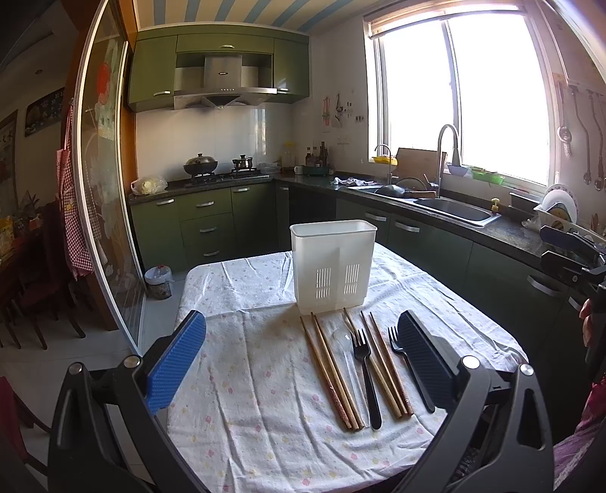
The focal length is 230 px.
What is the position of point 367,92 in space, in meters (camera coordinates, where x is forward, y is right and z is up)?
(1.510, 0.528, 1.248)

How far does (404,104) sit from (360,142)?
1.671 ft

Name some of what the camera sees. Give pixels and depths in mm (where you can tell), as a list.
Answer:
- clear spoon [347, 357]
- black fork [364, 374]: 288 mm
- white holder [333, 267]: 394 mm

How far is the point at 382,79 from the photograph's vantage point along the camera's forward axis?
144.8 centimetres

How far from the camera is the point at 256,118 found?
2.236m

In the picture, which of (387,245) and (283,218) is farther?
(283,218)

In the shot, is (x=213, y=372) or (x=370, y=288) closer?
(x=213, y=372)

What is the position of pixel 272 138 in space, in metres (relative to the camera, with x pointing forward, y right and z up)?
(2.414, -0.322, 1.237)

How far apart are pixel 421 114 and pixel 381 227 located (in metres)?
1.006

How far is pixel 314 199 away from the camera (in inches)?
59.23

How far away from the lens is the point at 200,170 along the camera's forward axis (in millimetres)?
1837

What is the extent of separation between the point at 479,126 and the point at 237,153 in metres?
2.217

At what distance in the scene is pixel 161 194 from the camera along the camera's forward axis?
1.569 metres

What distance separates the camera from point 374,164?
1.692m

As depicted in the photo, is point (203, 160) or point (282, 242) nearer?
point (203, 160)

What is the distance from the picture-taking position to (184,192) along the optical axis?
1661mm

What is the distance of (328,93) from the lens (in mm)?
1861

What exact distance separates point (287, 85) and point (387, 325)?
2310mm
